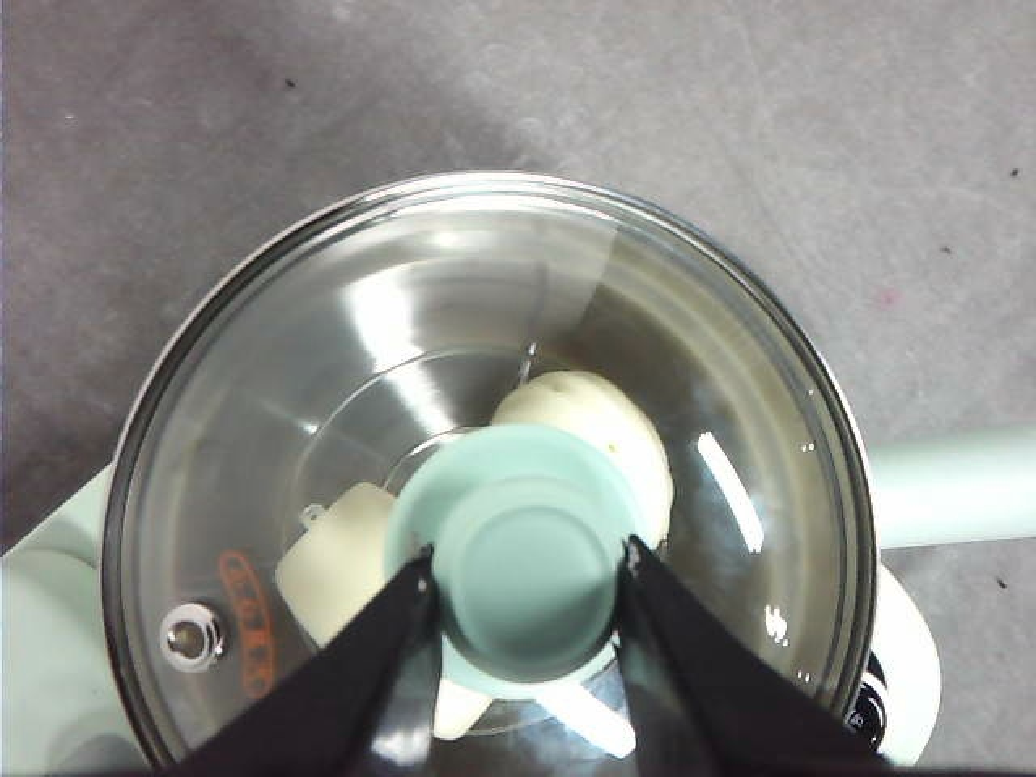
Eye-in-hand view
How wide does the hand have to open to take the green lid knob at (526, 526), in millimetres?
Around 38 mm, I'd say.

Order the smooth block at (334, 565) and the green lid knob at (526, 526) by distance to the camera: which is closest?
The green lid knob is closer.

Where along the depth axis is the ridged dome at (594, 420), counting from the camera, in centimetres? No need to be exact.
Looks like 17 cm.

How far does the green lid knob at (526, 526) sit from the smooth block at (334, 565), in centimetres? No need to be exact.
Close to 8 cm.

